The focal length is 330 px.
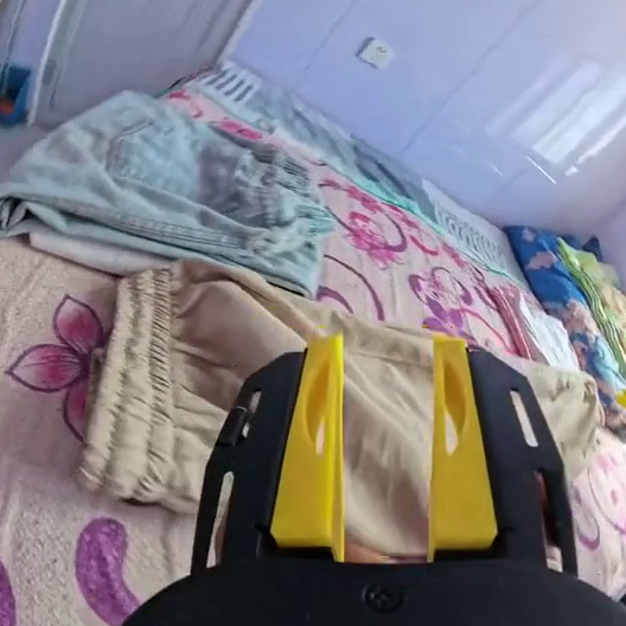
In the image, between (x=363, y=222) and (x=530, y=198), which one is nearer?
(x=363, y=222)

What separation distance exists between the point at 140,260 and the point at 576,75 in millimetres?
2111

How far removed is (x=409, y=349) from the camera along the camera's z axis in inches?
23.45

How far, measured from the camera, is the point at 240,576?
4.9cm

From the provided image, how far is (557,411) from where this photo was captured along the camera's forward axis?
68.6 centimetres

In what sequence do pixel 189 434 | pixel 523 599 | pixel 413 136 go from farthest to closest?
pixel 413 136 → pixel 189 434 → pixel 523 599

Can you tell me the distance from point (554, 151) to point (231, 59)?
1.796 meters

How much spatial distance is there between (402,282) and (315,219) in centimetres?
36.9

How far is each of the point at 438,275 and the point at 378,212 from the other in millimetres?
273

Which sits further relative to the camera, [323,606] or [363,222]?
[363,222]

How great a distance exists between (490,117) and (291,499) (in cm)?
195.2

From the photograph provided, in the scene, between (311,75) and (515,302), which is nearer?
(515,302)

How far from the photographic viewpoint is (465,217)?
1.594 metres

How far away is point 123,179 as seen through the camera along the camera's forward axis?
379 millimetres

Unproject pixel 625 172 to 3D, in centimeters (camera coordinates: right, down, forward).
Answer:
(197.7, -100.9, 143.7)

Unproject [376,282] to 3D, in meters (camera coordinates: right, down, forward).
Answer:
(0.136, -0.067, 0.715)

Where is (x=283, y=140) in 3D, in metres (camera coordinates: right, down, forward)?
(-0.112, -0.547, 1.004)

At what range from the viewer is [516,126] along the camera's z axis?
1.425 metres

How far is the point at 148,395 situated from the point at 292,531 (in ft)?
0.932

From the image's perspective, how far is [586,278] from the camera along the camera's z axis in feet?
4.428

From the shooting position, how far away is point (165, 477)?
0.254 m

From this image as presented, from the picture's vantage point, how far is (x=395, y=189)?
1249mm

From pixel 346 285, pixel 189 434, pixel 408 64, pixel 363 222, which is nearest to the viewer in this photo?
pixel 189 434
